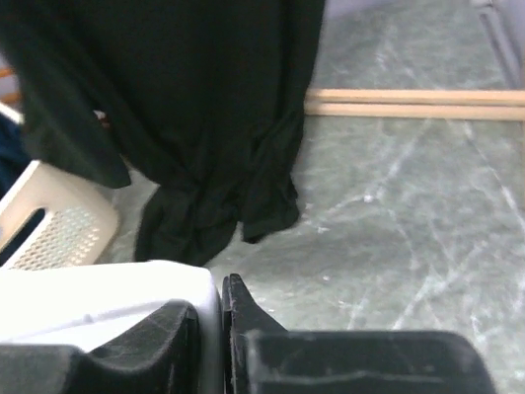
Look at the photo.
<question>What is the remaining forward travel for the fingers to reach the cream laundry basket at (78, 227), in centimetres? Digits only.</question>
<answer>27</answer>
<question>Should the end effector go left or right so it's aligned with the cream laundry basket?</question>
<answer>left</answer>
